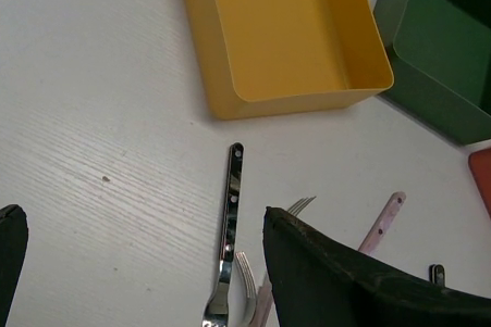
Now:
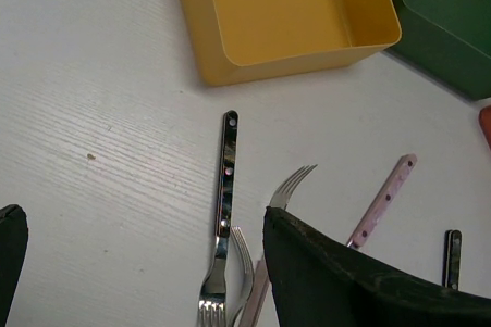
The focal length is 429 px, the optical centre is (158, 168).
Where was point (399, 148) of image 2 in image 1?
[391, 186]
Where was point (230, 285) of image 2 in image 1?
[232, 308]
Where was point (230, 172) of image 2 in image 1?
[235, 199]
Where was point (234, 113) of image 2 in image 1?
[240, 145]
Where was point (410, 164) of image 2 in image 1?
[400, 201]
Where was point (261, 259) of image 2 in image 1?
[263, 283]
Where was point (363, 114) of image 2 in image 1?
[359, 152]
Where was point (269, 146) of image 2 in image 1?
[271, 177]
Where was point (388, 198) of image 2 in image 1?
[380, 232]
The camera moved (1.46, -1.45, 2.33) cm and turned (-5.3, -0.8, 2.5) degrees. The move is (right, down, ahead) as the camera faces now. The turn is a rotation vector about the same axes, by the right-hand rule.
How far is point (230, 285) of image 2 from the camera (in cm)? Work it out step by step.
In image 1: (232, 308)
Lens distortion: small
With the camera's turn undone = (232, 308) rotated by (5.3, 0.8, -2.5) degrees = (241, 262)
Disparity in y = 262 - 285 = -23 px
Pixels from centre = 262 - 168 = 94 px
Depth = (focal length × move down - pixels from centre × move ahead) / disparity = (429 × (-1.45) - 94 × 2.33) / (-23) = (-622.05 - 219.02) / (-23) = -841.07 / (-23) = 36.6 cm
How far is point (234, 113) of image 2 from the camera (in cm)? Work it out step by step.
In image 1: (240, 145)
Lens distortion: small
With the camera's turn undone = (240, 145) rotated by (5.3, 0.8, -2.5) degrees = (245, 101)
Disparity in y = 101 - 113 = -12 px
Pixels from centre = 101 - 168 = -67 px
Depth = (focal length × move down - pixels from centre × move ahead) / disparity = (429 × (-1.45) - (-67) × 2.33) / (-12) = (-622.05 - (-156.11)) / (-12) = -465.94 / (-12) = 38.8 cm
